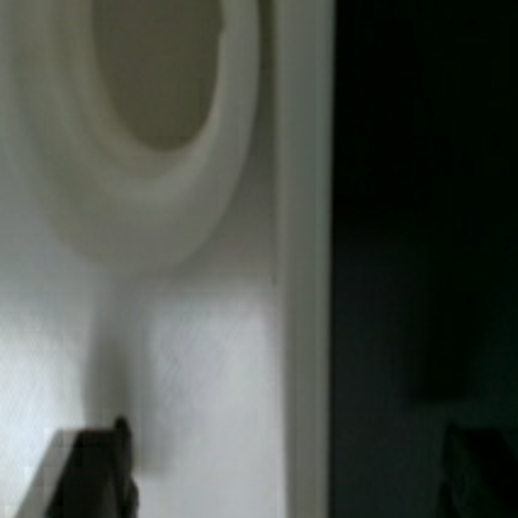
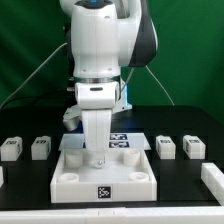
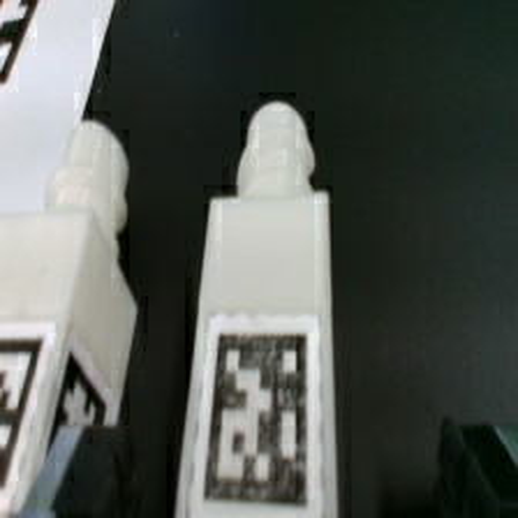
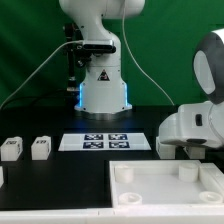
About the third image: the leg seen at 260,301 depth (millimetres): 79
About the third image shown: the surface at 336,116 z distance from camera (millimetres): 140
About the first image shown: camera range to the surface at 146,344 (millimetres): 96
